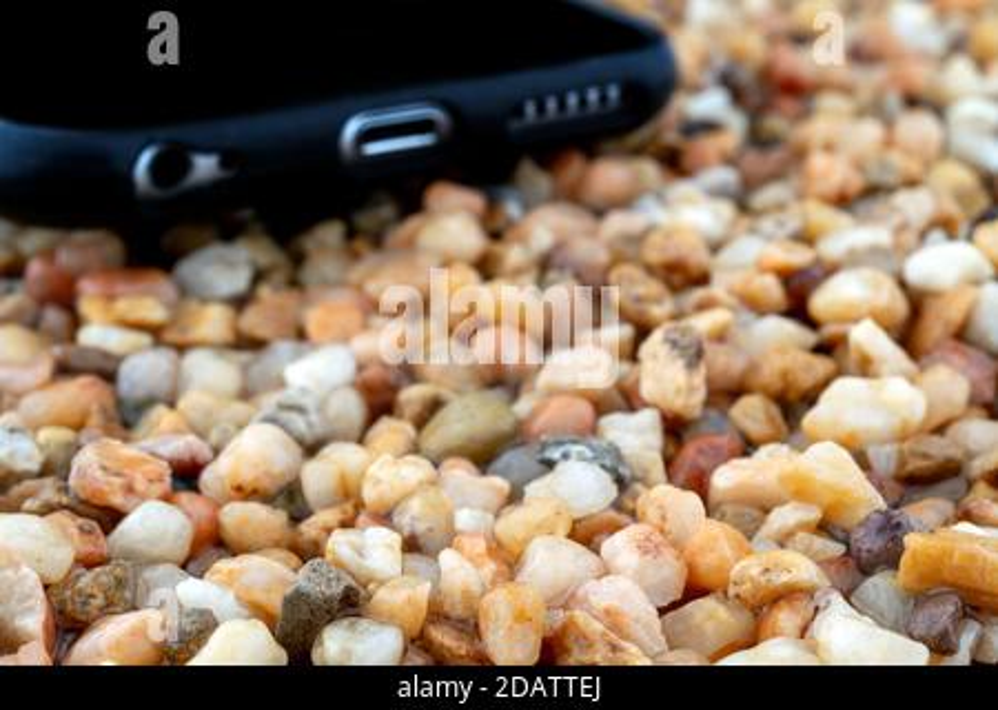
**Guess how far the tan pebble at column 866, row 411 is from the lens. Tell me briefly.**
It's about 184 millimeters away.

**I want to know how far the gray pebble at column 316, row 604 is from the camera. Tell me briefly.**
Estimated at 163 millimeters.

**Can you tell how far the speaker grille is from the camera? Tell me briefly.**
About 221 millimeters from the camera.

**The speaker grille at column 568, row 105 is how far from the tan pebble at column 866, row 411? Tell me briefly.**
~51 millimeters

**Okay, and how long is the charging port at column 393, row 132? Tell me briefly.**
I'd say 10 millimeters.

